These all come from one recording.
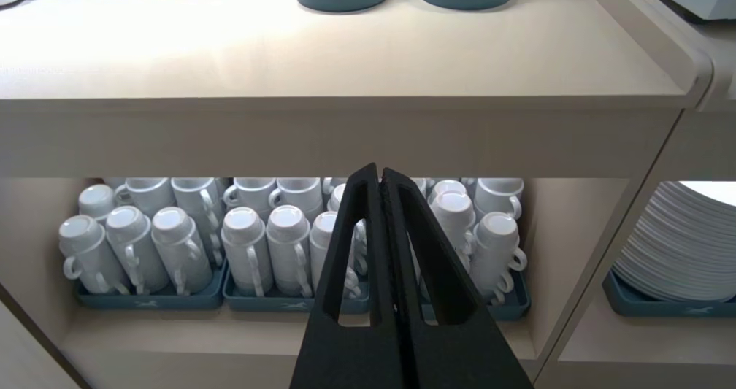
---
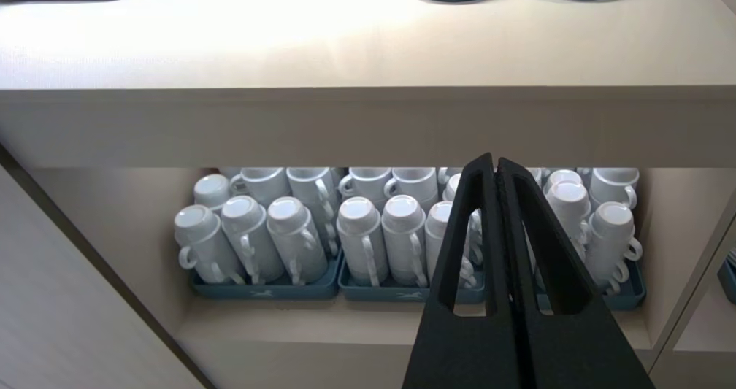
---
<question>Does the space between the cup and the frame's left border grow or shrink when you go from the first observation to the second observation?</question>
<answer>grow</answer>
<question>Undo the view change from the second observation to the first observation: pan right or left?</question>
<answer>left</answer>
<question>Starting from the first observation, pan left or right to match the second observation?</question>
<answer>left</answer>
